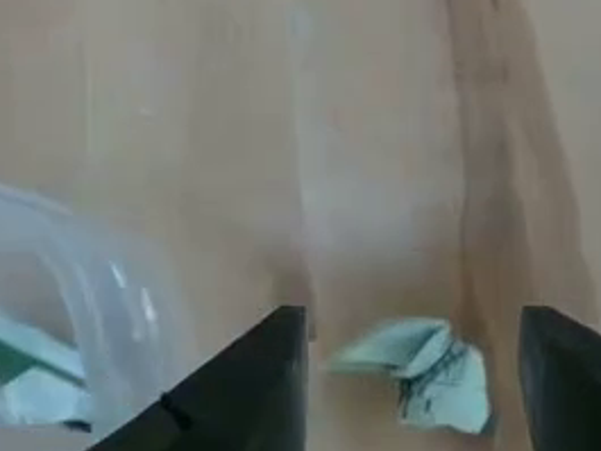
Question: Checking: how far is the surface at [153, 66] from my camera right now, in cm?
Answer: 16 centimeters

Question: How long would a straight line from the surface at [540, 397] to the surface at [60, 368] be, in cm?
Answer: 10 centimeters

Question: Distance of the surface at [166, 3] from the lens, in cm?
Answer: 16 centimeters

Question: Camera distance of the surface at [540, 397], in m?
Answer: 0.09 meters

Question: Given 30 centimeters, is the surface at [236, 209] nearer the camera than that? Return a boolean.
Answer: True

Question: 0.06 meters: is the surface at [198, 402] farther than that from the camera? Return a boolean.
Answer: True

